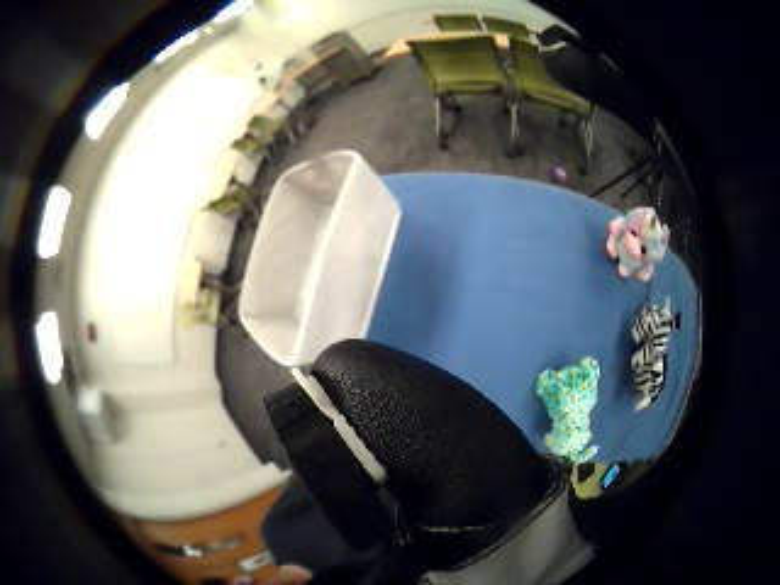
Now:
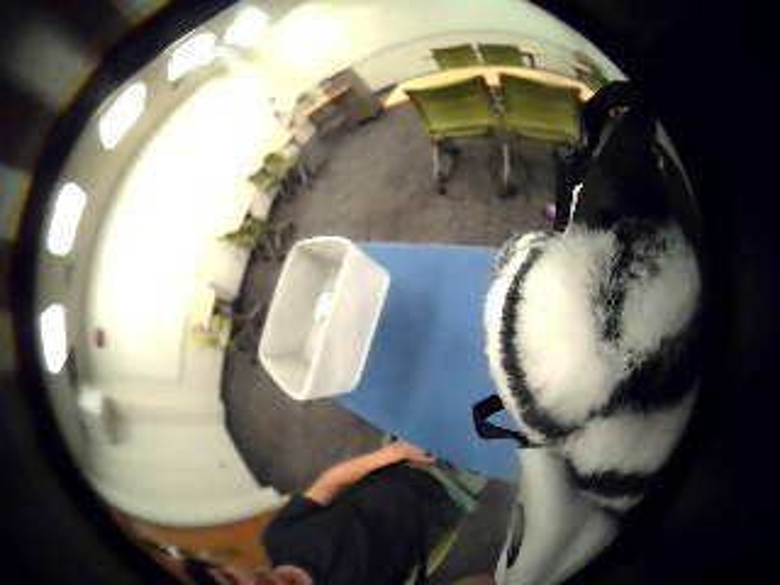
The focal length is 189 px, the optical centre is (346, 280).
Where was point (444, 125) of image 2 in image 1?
[449, 78]
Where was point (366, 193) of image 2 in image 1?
[360, 151]
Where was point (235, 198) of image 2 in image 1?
[217, 165]
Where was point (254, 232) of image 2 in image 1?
[240, 199]
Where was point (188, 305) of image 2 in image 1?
[176, 282]
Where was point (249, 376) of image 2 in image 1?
[244, 350]
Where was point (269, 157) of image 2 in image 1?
[254, 119]
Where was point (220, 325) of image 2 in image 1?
[209, 299]
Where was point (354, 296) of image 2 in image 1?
[361, 225]
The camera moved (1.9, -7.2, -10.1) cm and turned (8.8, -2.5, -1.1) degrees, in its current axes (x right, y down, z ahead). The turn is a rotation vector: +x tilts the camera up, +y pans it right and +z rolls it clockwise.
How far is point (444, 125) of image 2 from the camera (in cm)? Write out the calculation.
Match in image 1: (449, 78)
Lens distortion: too large to triangulate
Estimated depth ≈ 87.9 cm
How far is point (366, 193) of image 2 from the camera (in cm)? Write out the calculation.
Match in image 1: (360, 151)
Lens distortion: too large to triangulate
Estimated depth ≈ 173.1 cm
